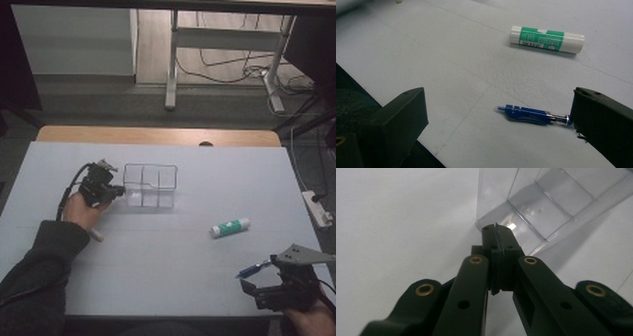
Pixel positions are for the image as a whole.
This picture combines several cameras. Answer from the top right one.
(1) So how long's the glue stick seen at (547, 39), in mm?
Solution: 98 mm
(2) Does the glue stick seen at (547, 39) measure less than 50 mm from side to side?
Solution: yes
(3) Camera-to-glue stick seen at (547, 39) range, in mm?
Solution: 209 mm
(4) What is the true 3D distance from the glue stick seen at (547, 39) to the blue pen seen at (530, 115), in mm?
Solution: 109 mm
